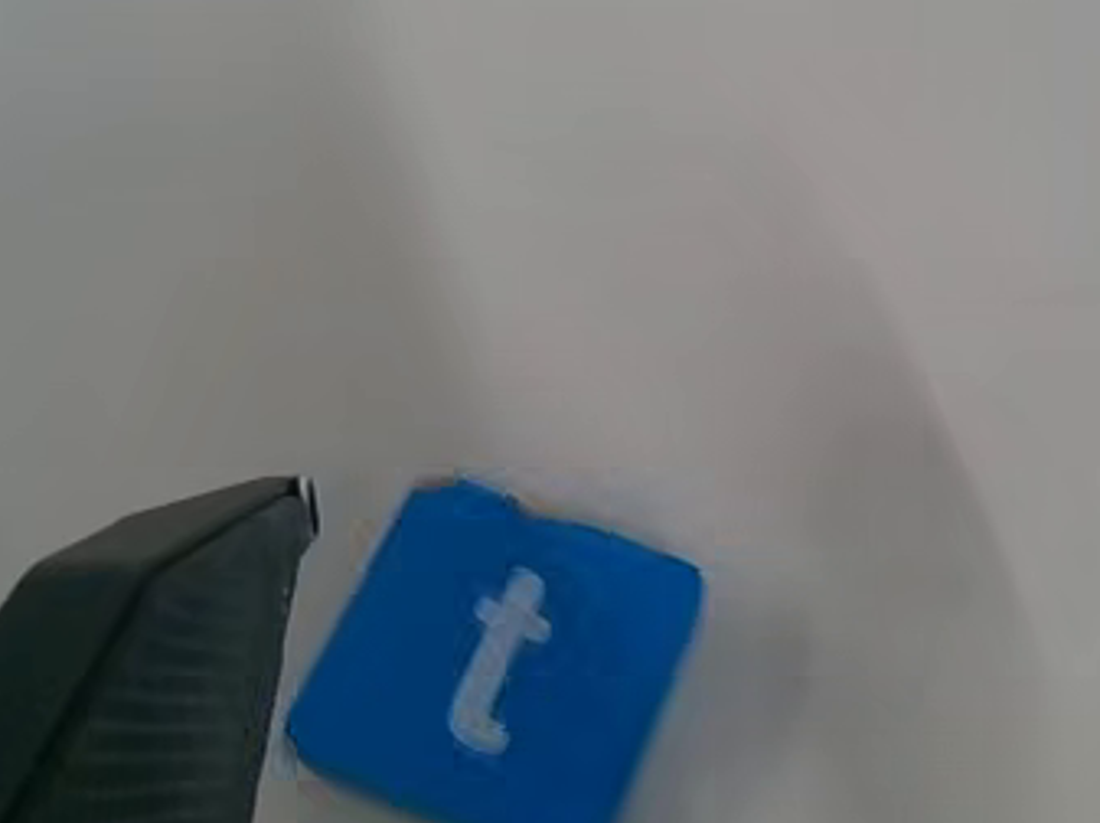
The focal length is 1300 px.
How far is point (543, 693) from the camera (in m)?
0.117
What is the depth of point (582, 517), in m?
0.137
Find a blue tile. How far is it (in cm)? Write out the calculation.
Position in the image: (494, 677)
Edge pixels: (352, 607), (651, 730)
Size in the image = sqrt((651 - 352)**2 + (730 - 607)**2) = 323 px
Real size ~ 3.0 cm
Depth = focal length * real size / size in the image = 1300 * 3.0 / 323 = 12.1 cm
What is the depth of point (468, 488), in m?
0.129
